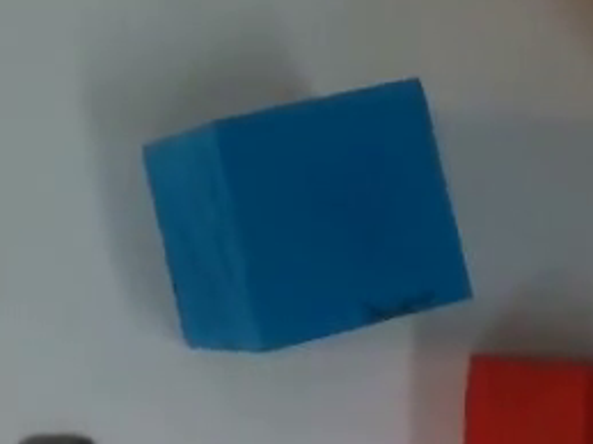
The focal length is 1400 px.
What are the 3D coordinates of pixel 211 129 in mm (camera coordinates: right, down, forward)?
(-17, -19, 287)

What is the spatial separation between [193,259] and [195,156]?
1.02 inches

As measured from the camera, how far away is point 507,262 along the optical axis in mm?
364

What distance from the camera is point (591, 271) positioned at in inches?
14.71

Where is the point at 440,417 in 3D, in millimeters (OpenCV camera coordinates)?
(35, 48, 353)

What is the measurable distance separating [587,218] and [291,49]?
9.1 cm

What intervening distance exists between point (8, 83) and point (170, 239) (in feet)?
0.170

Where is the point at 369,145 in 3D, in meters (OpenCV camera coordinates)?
(0.015, -0.016, 0.298)

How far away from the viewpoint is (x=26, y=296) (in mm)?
313

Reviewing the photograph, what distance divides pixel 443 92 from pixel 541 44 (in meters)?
0.032

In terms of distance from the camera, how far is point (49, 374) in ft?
1.031

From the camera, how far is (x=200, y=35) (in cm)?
33.5

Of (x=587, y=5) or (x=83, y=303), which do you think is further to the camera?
(x=587, y=5)

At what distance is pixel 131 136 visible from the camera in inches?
12.84

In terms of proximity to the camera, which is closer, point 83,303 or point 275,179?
point 275,179

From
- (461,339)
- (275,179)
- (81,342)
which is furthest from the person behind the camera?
(461,339)

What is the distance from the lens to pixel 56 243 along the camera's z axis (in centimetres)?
31.7

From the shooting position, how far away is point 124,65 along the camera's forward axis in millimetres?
327

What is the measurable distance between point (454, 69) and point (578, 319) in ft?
0.233

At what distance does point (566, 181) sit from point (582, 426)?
0.270ft

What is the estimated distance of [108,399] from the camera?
0.319m

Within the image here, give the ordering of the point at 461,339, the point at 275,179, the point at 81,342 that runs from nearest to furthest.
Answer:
the point at 275,179
the point at 81,342
the point at 461,339
